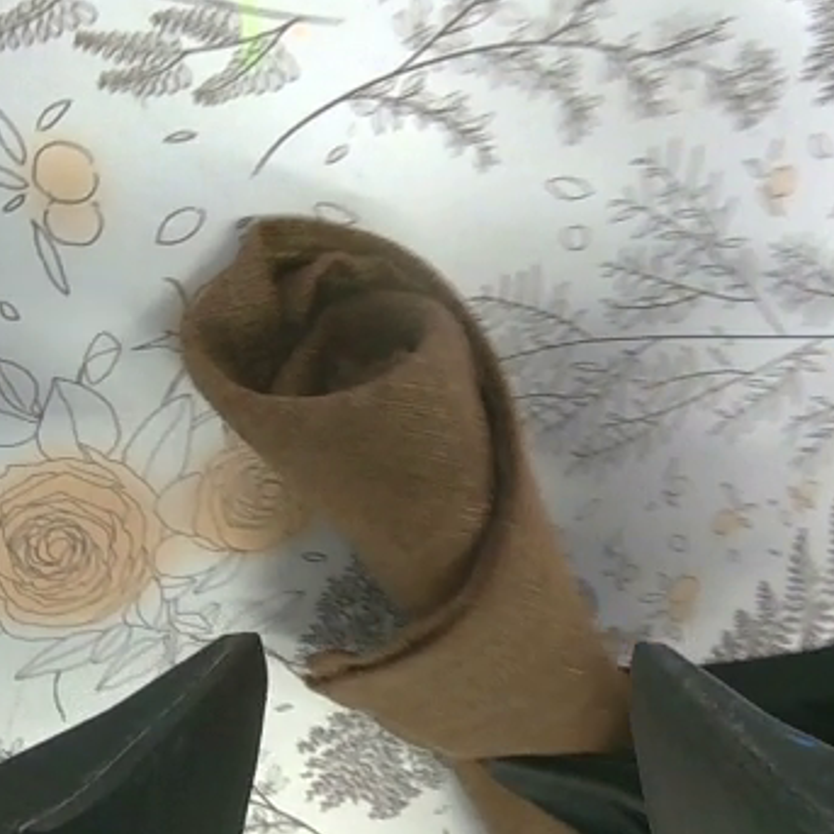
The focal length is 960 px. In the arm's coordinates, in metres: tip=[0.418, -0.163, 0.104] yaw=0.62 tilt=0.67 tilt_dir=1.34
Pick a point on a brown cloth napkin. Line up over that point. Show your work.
Brown cloth napkin: at (344, 361)
Where the gripper would land: (266, 494)
Offset right in the image: about 0.013 m
Offset up in the image: about 0.031 m
Image right, in the arm's axes = (cos(yaw), sin(yaw)) = (cos(0.62), sin(0.62)) = (0.814, 0.581)
Image up, in the arm's axes = (-sin(yaw), cos(yaw)) = (-0.581, 0.814)
Move = offset right * image right + offset up * image up = 0.013 * (0.814, 0.581) + 0.031 * (-0.581, 0.814) = (-0.007, 0.033) m
Target = tip + move = (0.418, -0.163) + (-0.007, 0.033) = (0.411, -0.130) m
Distance to move = sqrt((-0.007)^2 + 0.033^2) = 0.034 m
Lined up already (within 0.02 m)? 0.034 >= 0.02, so no
